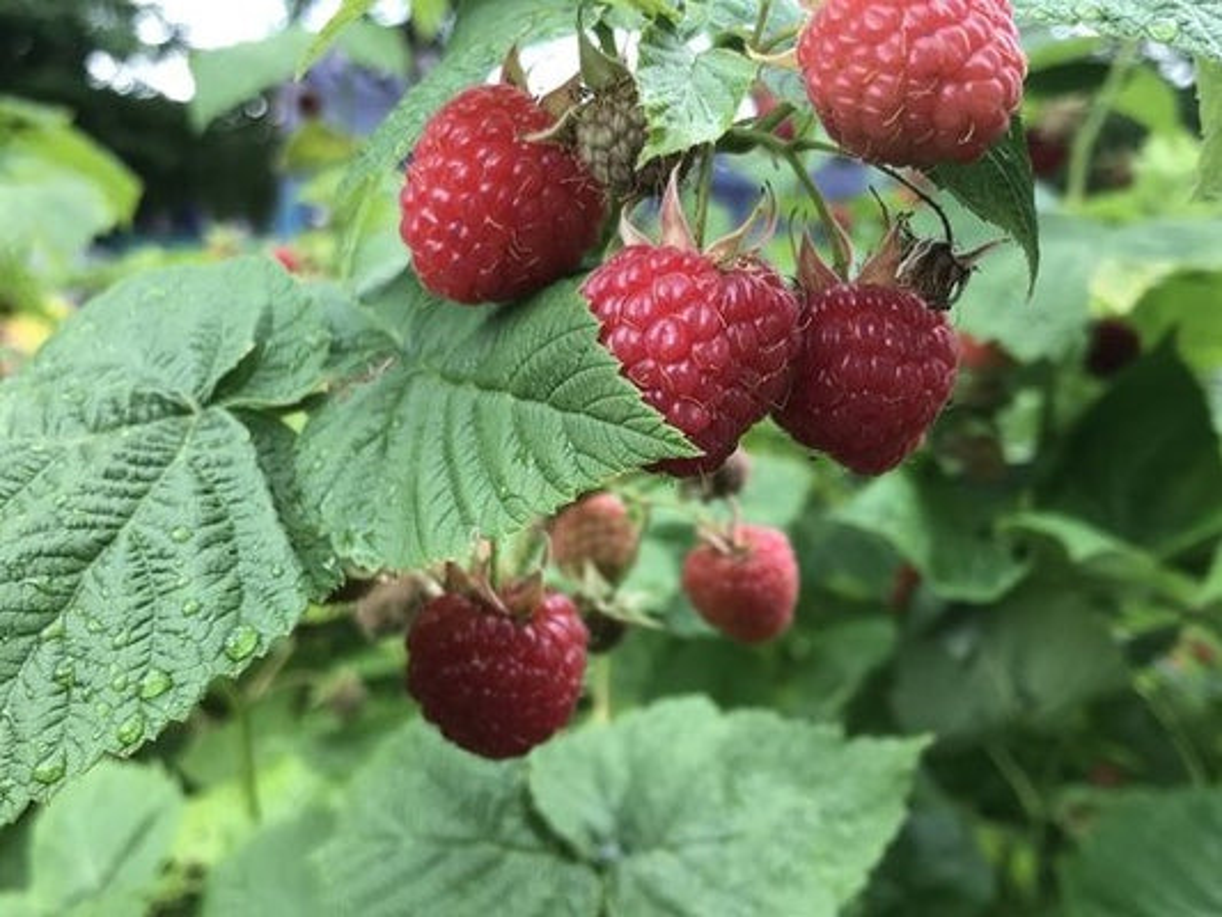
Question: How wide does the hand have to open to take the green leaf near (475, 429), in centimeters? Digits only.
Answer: 3.3

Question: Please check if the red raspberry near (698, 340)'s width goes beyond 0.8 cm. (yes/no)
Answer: yes

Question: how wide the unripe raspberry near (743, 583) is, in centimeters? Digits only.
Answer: 1.5

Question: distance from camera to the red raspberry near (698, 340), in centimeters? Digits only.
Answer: 20.8

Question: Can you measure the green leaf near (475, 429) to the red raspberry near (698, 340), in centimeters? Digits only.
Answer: 2.9

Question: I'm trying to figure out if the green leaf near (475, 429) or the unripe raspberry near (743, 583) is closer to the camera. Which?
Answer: green leaf

